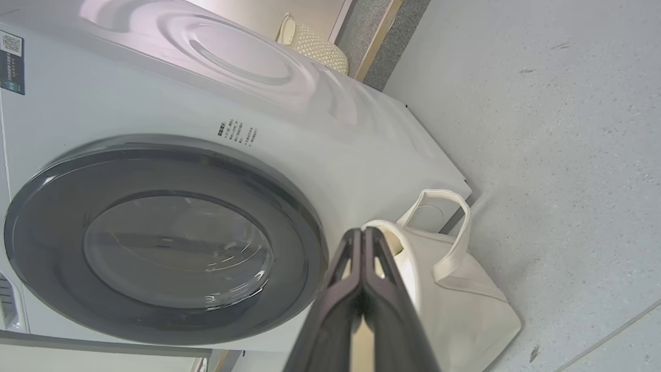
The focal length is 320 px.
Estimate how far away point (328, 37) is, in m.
1.28
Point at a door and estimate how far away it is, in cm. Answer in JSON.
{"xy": [170, 251], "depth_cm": 57.4}
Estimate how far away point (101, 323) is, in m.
0.57
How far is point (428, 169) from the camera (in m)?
0.57
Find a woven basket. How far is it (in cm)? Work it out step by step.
Location: (314, 43)
Opposite edges: (280, 26), (348, 59)
Size in the image = sqrt((348 - 280)^2 + (59 - 26)^2) = 76 px
Actual size ≈ 24.5 cm
Depth = focal length * actual size / size in the image = 320 * 24.5 / 76 = 103.2 cm
